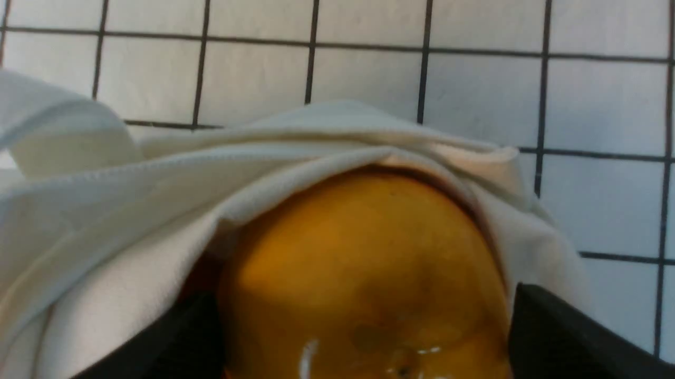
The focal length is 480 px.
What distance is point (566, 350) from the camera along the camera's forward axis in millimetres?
102

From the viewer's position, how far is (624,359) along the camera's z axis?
0.290ft

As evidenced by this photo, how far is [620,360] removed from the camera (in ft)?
0.289
